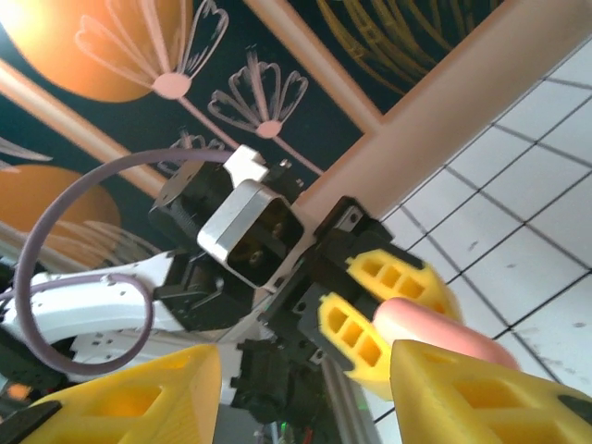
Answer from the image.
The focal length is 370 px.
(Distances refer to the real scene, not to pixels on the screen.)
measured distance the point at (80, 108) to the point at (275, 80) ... 312 millimeters.
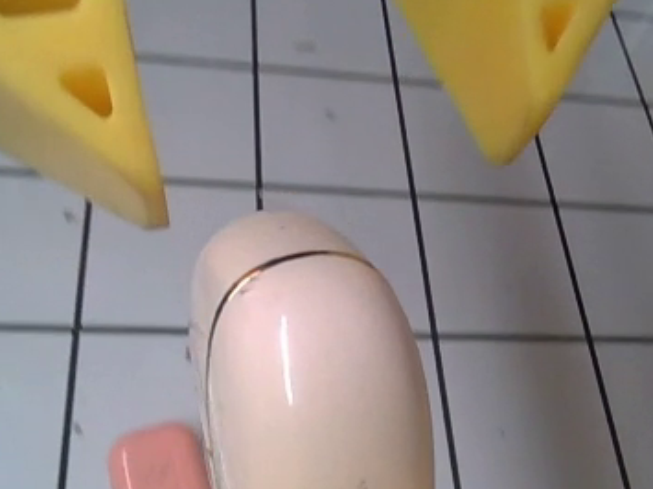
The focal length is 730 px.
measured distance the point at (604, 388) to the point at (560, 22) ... 375 millimeters.
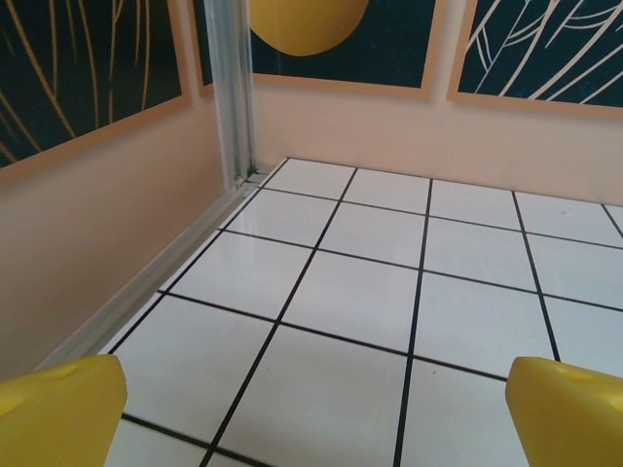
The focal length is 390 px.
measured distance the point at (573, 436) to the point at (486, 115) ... 448 millimeters.
